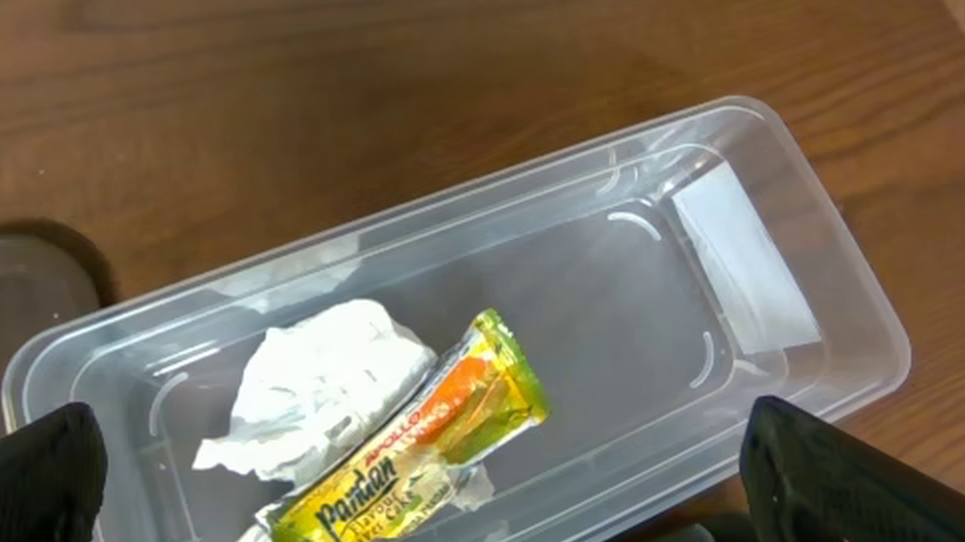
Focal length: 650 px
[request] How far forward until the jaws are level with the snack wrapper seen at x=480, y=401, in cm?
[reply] 15.2 cm forward.
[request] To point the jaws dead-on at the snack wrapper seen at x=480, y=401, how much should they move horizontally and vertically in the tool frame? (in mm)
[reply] It's 30 mm right and 117 mm down in the gripper's frame.
